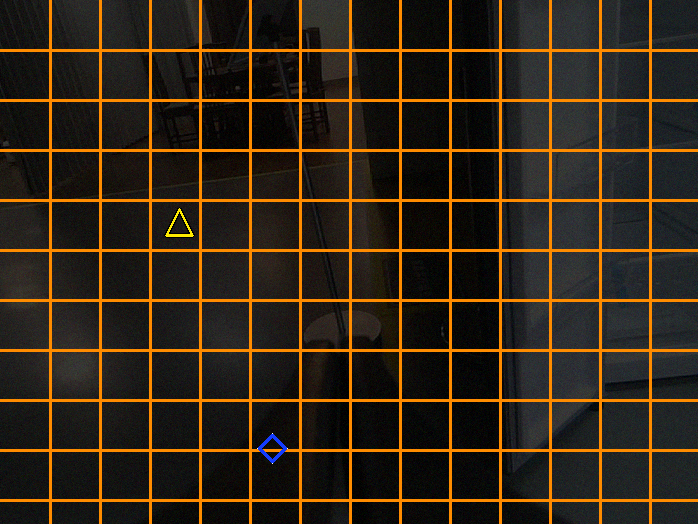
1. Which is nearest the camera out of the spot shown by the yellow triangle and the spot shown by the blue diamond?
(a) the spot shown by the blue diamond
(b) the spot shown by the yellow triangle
(a)
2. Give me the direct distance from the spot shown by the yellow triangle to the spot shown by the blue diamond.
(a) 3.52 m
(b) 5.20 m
(a)
